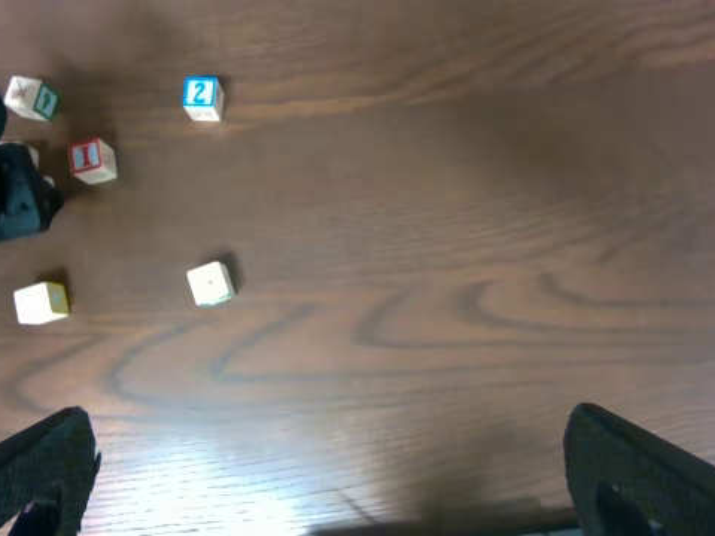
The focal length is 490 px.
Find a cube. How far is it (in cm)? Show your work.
Position in the image: (93, 163)
Edges: (70, 167), (113, 156)
Span in pixels = sqrt((113 - 70)^2 + (167 - 156)^2) = 44 px
Real span: about 3.9 cm
Depth = focal length * real span / span in pixels = 490 * 3.9 / 44 = 43.4 cm
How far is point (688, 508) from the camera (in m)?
0.062
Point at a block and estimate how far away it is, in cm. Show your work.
Position in the image: (39, 298)
Edges: (37, 283), (44, 321)
Span in pixels = sqrt((44 - 37)^2 + (321 - 283)^2) = 39 px
Real span: about 3.4 cm
Depth = focal length * real span / span in pixels = 490 * 3.4 / 39 = 42.7 cm
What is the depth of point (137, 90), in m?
0.483
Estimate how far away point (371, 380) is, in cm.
42.9
